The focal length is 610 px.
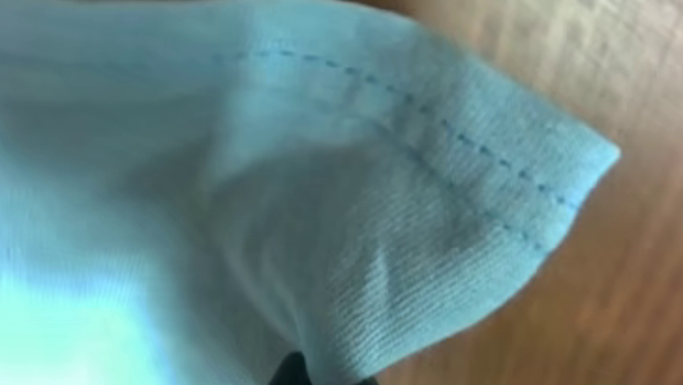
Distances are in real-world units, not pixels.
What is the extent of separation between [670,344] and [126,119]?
13.7cm

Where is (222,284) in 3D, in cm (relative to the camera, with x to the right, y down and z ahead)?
(-2.2, 1.7, 11.2)

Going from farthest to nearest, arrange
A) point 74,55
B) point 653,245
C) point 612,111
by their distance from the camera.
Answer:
point 653,245
point 612,111
point 74,55

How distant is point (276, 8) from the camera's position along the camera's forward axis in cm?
9.1

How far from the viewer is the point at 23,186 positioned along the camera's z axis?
4.00 inches

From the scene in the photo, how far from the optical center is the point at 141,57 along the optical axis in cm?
9.3

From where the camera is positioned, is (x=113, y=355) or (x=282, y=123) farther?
(x=113, y=355)

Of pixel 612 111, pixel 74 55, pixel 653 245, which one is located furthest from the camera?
pixel 653 245

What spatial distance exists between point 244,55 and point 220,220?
0.03 metres

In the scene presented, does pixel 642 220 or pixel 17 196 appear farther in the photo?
pixel 642 220

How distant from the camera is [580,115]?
113mm

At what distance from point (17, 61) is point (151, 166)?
0.03 metres

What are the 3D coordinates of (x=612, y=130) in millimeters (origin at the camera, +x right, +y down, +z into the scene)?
(51, -12, 116)

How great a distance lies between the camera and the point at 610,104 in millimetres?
113

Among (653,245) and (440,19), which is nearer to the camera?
(440,19)

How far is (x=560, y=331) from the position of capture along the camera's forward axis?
0.478 feet

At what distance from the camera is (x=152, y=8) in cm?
8.9

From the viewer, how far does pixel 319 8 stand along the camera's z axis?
0.09m

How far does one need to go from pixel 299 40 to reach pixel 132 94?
29 mm

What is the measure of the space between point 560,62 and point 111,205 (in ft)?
0.27

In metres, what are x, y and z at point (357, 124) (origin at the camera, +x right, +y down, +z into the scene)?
(0.003, -0.011, 0.101)

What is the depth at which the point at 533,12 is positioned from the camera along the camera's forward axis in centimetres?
10.1
